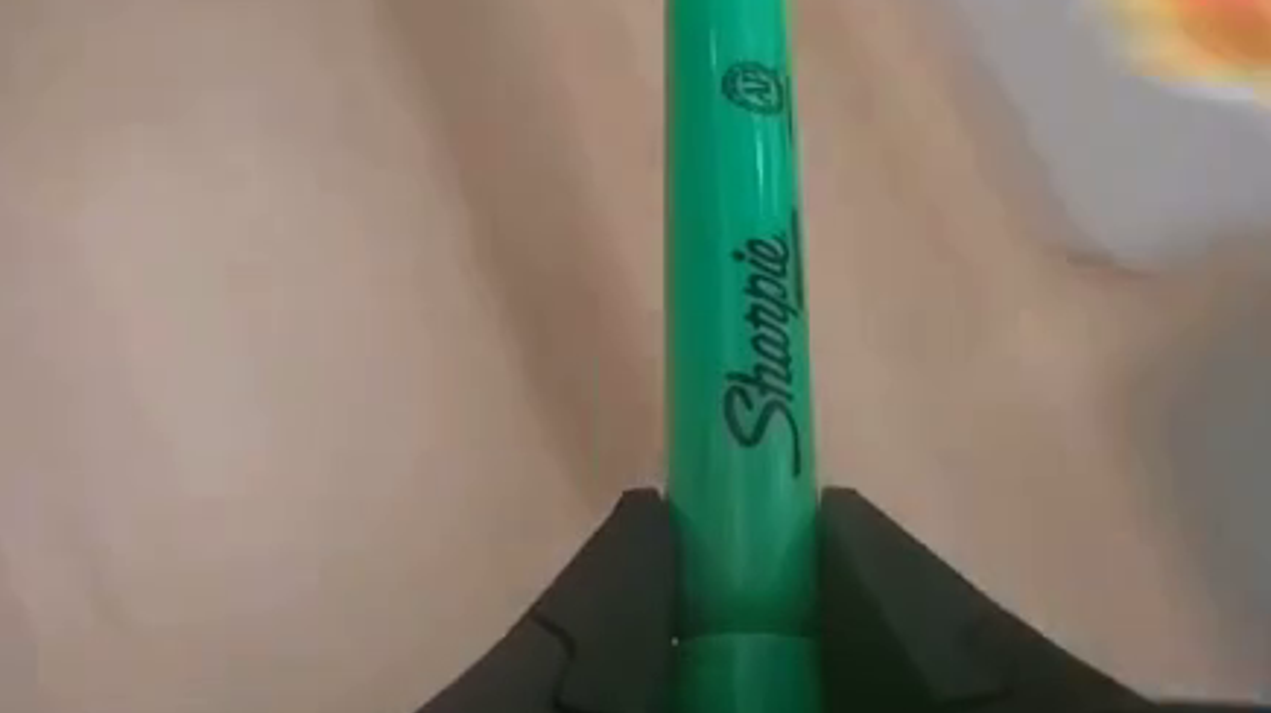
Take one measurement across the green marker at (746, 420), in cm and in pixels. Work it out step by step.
True size ≈ 1.4 cm
Edge pixels: (670, 420), (810, 420)
Size in the image = 810 − 670 = 140 px
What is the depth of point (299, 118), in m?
0.212
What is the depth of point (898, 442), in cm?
22.7
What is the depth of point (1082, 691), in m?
0.064
